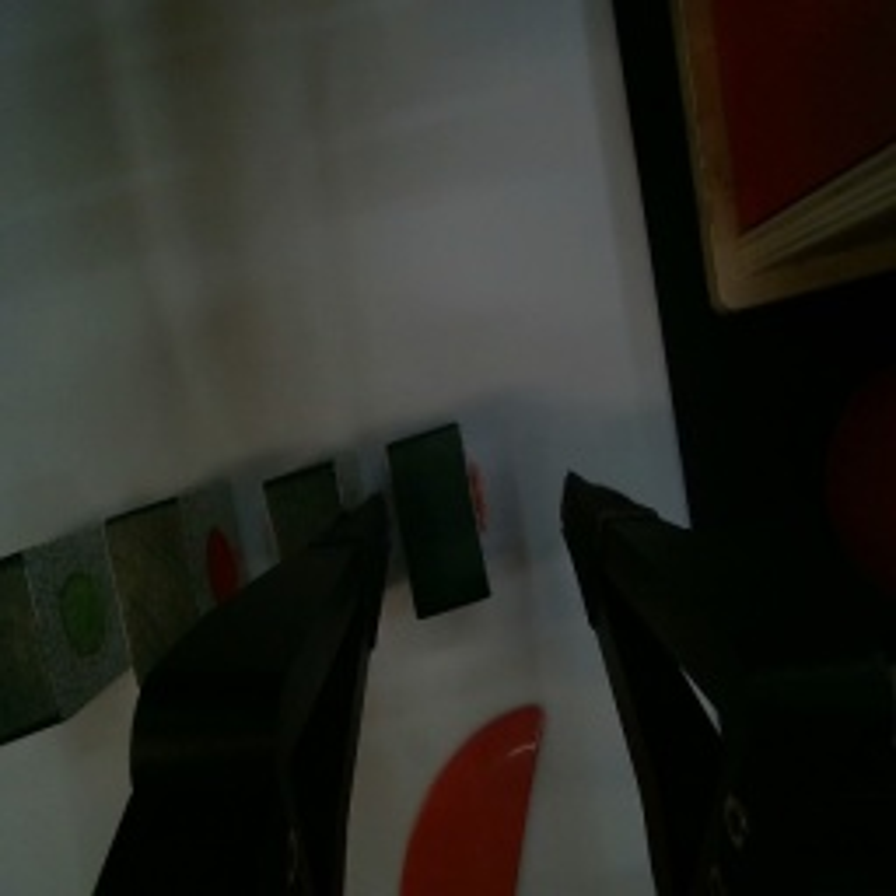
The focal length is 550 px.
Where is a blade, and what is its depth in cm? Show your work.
Pixel: (474, 806)
Endpoints: (429, 793), (526, 809)
Size in the image = √((526 - 429)² + (809 - 793)²) = 98 px
Physical size ≈ 3.3 cm
Depth = focal length × physical size / size in the image = 550 × 3.3 / 98 = 18.5 cm
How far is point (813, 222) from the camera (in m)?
0.135
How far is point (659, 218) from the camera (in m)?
0.179
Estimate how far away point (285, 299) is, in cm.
17.7
